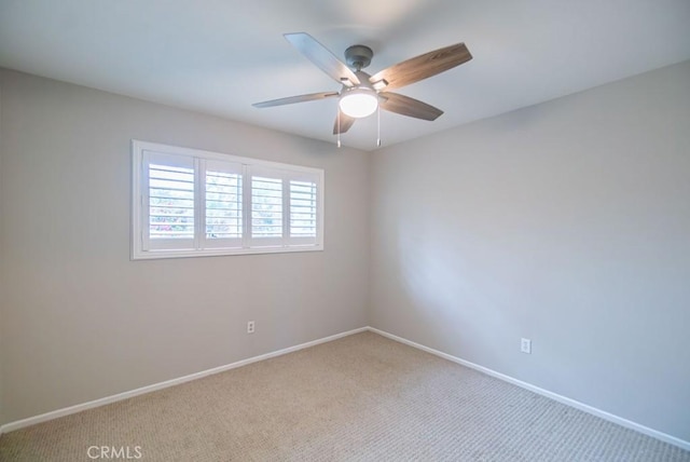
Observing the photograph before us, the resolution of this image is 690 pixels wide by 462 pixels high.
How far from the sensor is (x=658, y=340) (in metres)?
2.17

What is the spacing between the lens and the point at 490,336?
3.08 metres

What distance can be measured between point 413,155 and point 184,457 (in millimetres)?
3478

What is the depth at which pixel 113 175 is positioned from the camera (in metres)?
2.55

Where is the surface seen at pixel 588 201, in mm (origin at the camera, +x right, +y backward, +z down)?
(1907, -2473, -233)

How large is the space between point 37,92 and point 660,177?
443cm

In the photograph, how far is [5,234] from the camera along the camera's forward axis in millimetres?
2174

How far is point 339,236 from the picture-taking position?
4.07 meters

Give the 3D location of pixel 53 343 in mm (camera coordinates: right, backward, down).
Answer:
(-2161, -2336, 835)

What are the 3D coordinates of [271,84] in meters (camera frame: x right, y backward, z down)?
(-0.56, -2.38, -1.10)

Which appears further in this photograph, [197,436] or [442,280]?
[442,280]

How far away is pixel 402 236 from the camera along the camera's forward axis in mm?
3967

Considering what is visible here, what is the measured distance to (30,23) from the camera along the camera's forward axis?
1.71m

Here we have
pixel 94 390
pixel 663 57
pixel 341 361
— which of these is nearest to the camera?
pixel 663 57

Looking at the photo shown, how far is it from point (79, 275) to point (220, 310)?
1.15 metres

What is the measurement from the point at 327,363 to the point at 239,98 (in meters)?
2.67

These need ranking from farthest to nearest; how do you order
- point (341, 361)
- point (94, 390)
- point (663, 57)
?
point (341, 361)
point (94, 390)
point (663, 57)

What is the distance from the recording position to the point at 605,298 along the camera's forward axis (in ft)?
7.87

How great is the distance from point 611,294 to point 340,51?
8.56ft

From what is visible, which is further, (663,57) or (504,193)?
(504,193)

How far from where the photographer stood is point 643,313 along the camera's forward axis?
223 centimetres

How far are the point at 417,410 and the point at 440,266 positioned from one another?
5.12 ft
